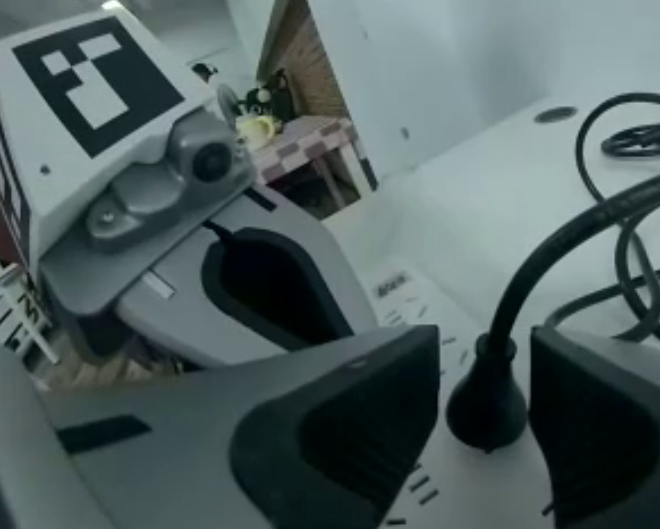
A straight line from the surface at (266,55) to the plug seen at (484,416) would be 12.2 ft long.
Measured from the camera, the plug seen at (484,416) is 0.4 ft away.
The distance between the lens and the surface at (316,82) is 7.3 ft.
The surface at (307,21) sits 5.6 ft from the camera.
The segment joining the surface at (241,223) and the surface at (307,21) has a length of 6.6 ft.
The segment joining the surface at (275,137) and the surface at (500,210) has a length of 5.3 ft.
The depth at the surface at (500,210) is 0.9 ft.
